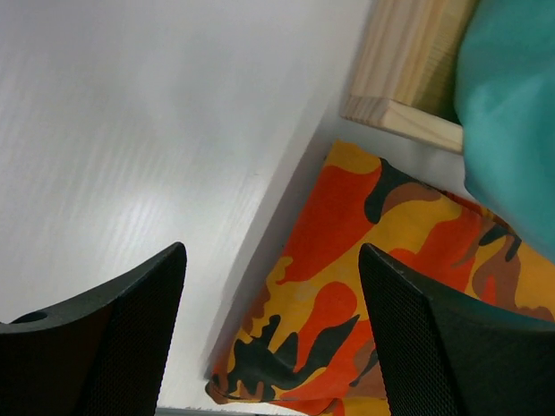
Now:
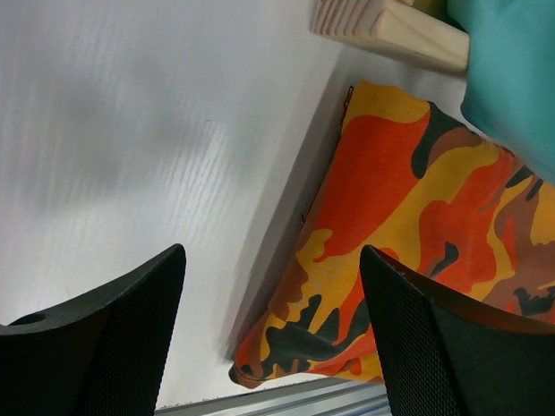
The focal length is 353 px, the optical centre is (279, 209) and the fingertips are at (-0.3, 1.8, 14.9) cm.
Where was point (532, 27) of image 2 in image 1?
[512, 124]
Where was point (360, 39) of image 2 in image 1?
[372, 126]
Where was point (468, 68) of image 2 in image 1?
[463, 151]
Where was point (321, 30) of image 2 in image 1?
[347, 116]
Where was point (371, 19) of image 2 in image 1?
[379, 113]
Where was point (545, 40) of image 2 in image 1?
[522, 136]
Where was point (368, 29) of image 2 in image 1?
[377, 120]
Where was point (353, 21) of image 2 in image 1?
[367, 113]
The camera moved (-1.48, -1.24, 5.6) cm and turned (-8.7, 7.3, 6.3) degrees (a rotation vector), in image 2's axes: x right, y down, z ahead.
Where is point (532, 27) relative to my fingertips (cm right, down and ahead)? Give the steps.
Same point in image 1: (512, 124)
Lens distortion: small
With the camera's turn undone = (512, 124) rotated by (8.7, -7.3, -6.3) degrees = (449, 50)
Disparity in x = 449 − 532 = -83 px
Pixels from centre = 449 − 279 = 170 px
Depth = (focal length × move right − pixels from centre × move ahead) / disparity = (353 × (-1.48) − 170 × 5.6) / (-83) = (-522.44 − 952) / (-83) = -1474.44 / (-83) = 17.8 cm
Right of the camera ≈ 13.0 cm
Down from the camera ≈ -9.4 cm
Offset = (right, down, depth) − fingertips = (13.0, -9.4, 17.8) − (-0.3, 1.8, 14.9) = (13.3, -11.2, 2.9) cm
Is that point where the fingertips would close? no
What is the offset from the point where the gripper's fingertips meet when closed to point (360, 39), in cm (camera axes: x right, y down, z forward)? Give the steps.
Same point in image 1: (372, 126)
Lens distortion: small
With the camera's turn undone = (372, 126) rotated by (8.7, -7.3, -6.3) degrees = (316, 62)
Disparity in x = 316 − 360 = -44 px
Pixels from centre = 316 − 279 = 37 px
Depth = (focal length × move right − pixels from centre × move ahead) / disparity = (353 × (-1.48) − 37 × 5.6) / (-44) = (-522.44 − 207.2) / (-44) = -729.64 / (-44) = 16.6 cm
Right of the camera = (x − centre x) × depth / focal length = (360 − 279) × 16.6 / 353 = 3.8 cm
Down from the camera = (y − centre y) × depth / focal length = (39 − 209) × 16.6 / 353 = -8.0 cm
Offset = (right, down, depth) − fingertips = (3.8, -8.0, 16.6) − (-0.3, 1.8, 14.9) = (4.1, -9.8, 1.7) cm
Is that point where the fingertips would close? no
